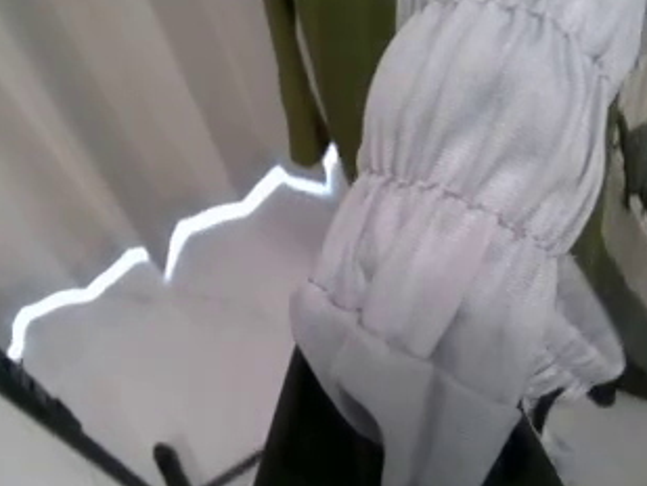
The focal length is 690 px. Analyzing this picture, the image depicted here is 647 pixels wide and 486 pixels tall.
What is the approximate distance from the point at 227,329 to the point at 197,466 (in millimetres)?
304

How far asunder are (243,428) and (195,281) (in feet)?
1.292

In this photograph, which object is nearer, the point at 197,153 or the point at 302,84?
the point at 302,84

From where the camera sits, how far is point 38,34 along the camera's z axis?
119.0 cm

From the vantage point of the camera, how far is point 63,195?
142.2cm

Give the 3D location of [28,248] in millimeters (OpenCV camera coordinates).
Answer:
(-636, 12, 1462)

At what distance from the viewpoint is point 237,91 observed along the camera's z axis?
1465 millimetres

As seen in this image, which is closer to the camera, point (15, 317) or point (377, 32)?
point (377, 32)

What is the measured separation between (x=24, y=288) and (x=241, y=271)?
0.493 meters

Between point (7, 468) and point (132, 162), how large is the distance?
26.64 inches

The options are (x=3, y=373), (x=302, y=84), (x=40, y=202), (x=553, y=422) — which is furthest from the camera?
(x=40, y=202)

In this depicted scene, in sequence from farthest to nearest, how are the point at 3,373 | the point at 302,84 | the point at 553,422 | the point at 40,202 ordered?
the point at 40,202 > the point at 553,422 > the point at 302,84 > the point at 3,373

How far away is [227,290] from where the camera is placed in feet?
4.980

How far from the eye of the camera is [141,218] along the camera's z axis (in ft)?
4.973

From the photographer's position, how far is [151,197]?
1533mm

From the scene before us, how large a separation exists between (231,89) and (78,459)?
81.8cm

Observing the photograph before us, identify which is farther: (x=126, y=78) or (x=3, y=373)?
(x=126, y=78)

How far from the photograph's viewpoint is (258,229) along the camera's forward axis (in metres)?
1.610

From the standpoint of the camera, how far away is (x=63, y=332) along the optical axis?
1.533 meters

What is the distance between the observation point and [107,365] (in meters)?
1.454

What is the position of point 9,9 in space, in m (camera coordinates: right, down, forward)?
(-0.519, -0.385, 1.140)

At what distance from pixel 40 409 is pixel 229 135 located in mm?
895

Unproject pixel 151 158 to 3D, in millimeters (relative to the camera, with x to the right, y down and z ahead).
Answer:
(-368, -181, 1475)
